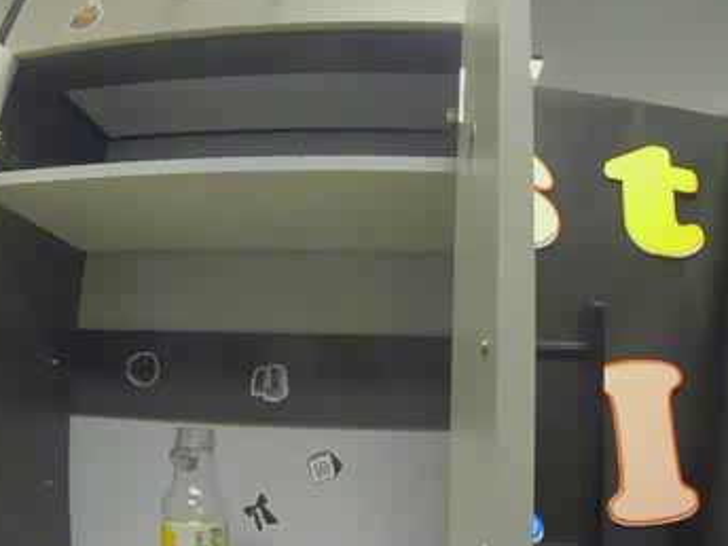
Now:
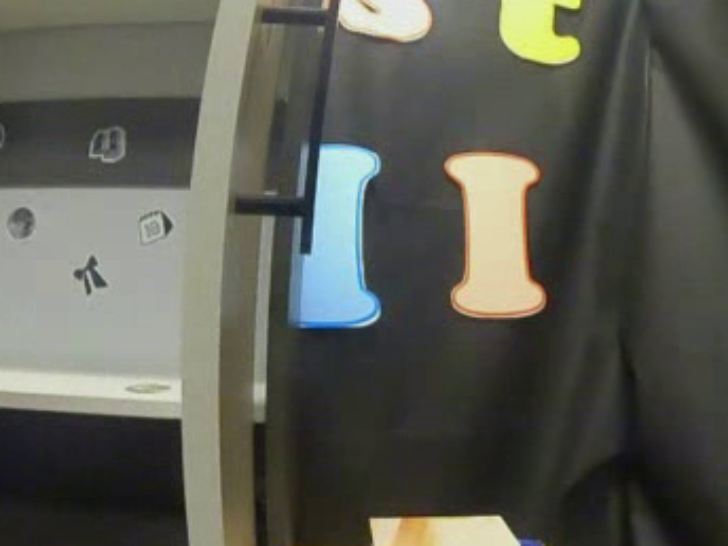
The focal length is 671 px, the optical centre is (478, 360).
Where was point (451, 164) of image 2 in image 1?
[598, 376]
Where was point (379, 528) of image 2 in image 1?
out of view
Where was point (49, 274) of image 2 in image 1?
[219, 509]
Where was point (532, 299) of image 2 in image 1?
[685, 502]
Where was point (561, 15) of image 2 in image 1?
[681, 201]
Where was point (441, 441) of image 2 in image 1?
out of view
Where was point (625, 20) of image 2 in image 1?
out of view
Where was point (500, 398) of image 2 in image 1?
out of view
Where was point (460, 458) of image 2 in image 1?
out of view
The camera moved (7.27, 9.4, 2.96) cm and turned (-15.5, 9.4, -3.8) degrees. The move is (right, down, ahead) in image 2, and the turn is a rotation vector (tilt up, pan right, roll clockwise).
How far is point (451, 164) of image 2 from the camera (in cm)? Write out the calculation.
Match in image 1: (598, 376)
Lens distortion: too large to triangulate
Estimated depth ≈ 104.2 cm
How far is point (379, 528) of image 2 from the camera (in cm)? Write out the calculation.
Match in image 1: out of view, so can't triangulate
Estimated depth ≈ 79.1 cm
